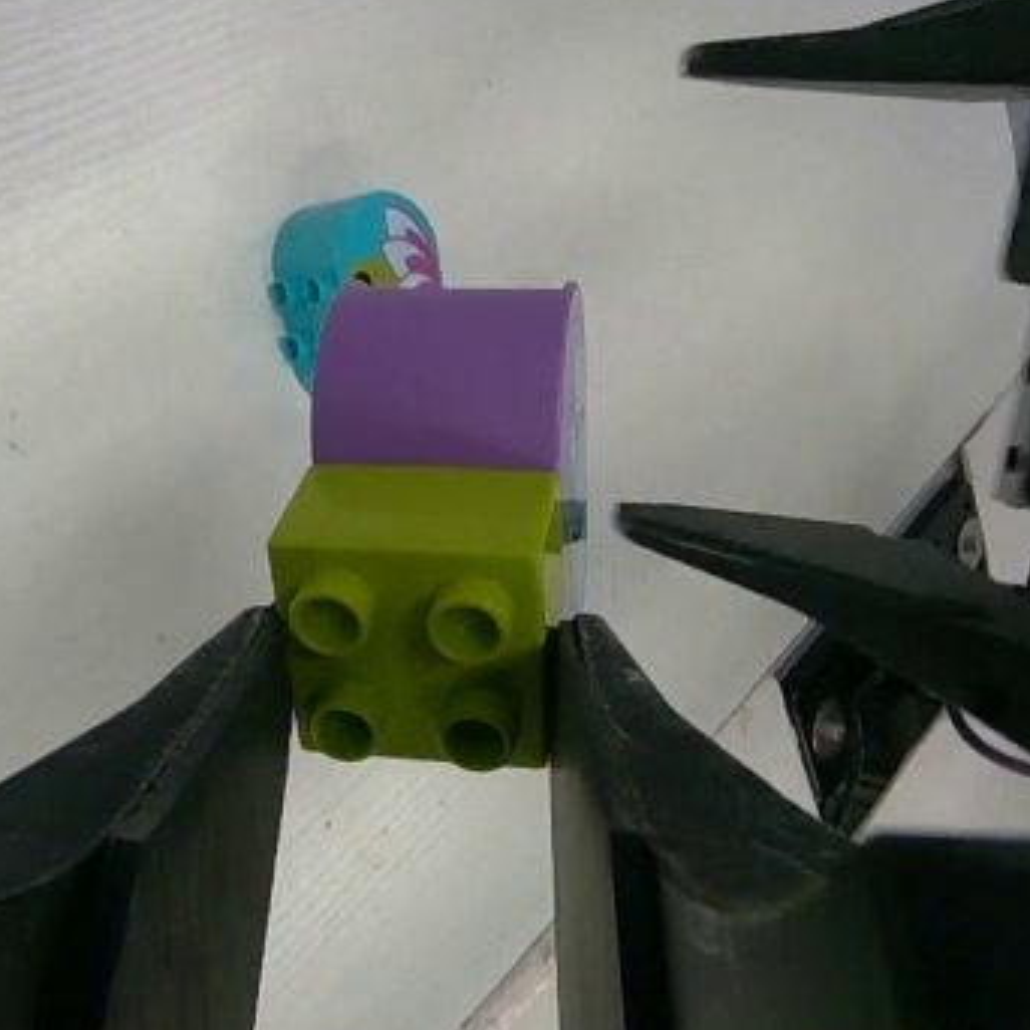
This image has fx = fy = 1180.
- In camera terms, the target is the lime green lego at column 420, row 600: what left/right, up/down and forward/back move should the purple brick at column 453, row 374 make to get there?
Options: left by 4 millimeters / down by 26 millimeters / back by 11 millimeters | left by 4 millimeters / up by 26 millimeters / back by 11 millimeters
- left by 4 millimeters / down by 26 millimeters / back by 11 millimeters
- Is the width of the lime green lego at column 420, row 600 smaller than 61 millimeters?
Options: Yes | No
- Yes
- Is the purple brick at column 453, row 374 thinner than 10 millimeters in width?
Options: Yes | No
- No
